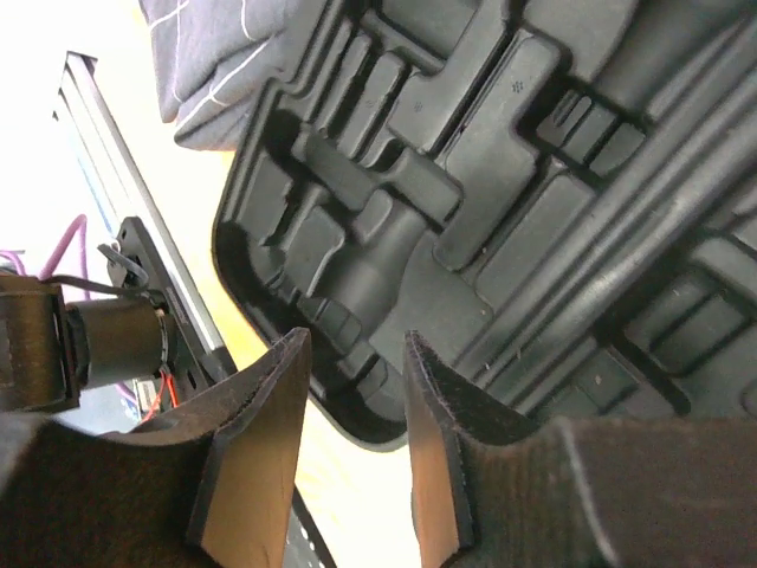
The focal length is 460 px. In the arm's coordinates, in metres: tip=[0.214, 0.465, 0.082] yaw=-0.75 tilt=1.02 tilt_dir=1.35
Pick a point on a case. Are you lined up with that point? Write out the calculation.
Case: pixel (513, 180)
Going straight down, the gripper lands at: (429, 326)
Gap right in the picture ≈ 0.039 m
Gap up in the picture ≈ 0.052 m
Picture right, in the arm's axes = (cos(yaw), sin(yaw)) = (cos(-0.75), sin(-0.75)) = (0.732, -0.682)
Picture up, in the arm's axes = (-sin(yaw), cos(yaw)) = (0.682, 0.732)
Move = gap right * picture right + gap up * picture up = 0.039 * (0.732, -0.682) + 0.052 * (0.682, 0.732) = (0.064, 0.011) m
Goal = tip + move = (0.214, 0.465) + (0.064, 0.011) = (0.278, 0.476) m
Length of the move = sqrt(0.064^2 + 0.011^2) = 0.065 m
Lined up (within 0.02 m)? 0.065 >= 0.02, so no
